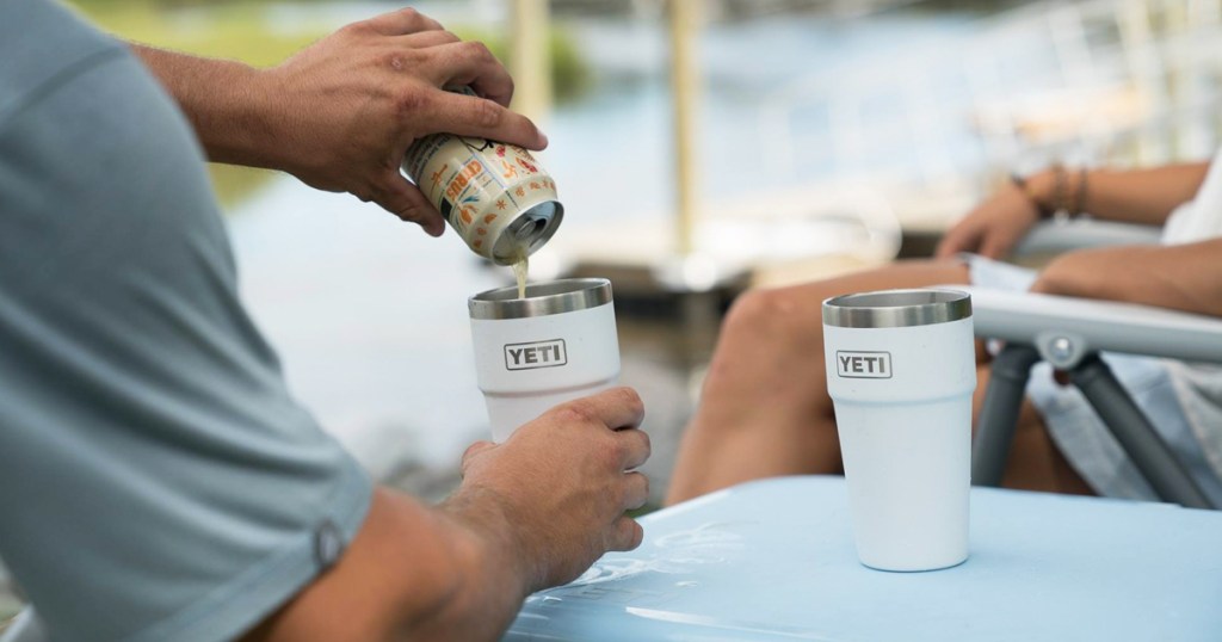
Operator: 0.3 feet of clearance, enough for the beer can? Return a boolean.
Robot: True
